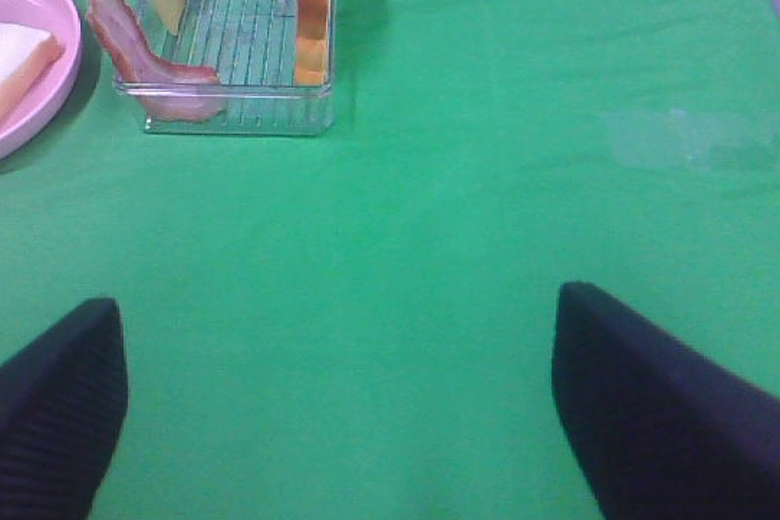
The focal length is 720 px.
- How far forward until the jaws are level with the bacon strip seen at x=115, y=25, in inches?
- Moving straight along its axis, the tool tip reaches the level of the bacon strip seen at x=115, y=25 after 13.2 inches.
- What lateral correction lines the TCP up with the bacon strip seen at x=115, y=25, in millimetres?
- Centering the tool tip on the bacon strip seen at x=115, y=25 calls for a sideways translation of 123 millimetres to the left.
